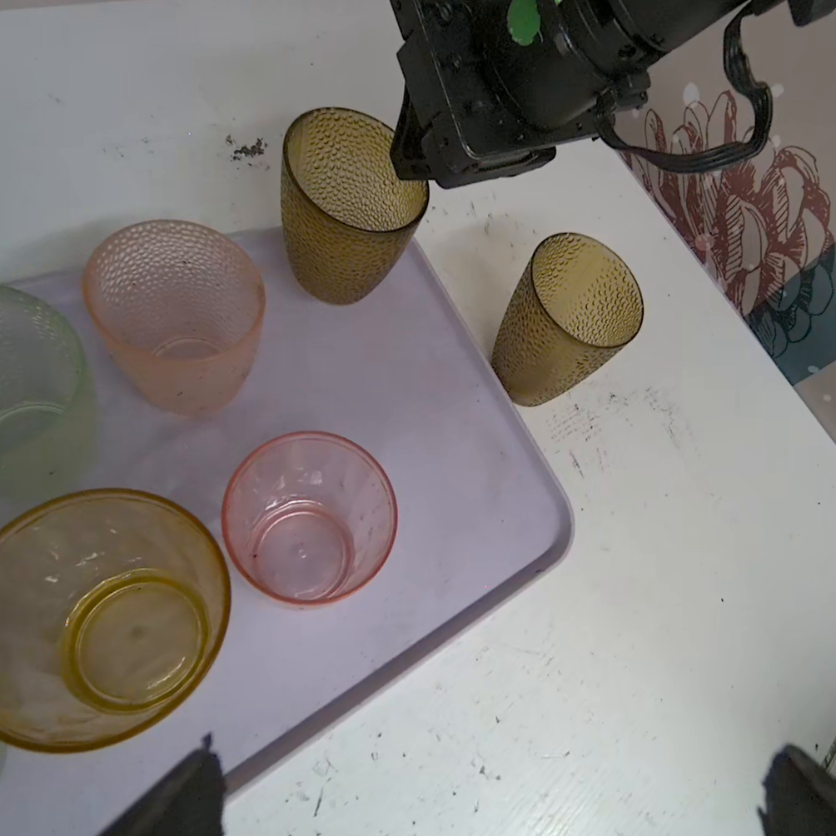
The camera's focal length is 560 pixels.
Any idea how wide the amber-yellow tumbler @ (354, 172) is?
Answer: Approximately 7.5 cm
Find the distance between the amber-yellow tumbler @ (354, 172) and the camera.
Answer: Approximately 31.8 cm
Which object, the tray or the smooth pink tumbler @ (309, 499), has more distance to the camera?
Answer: The tray
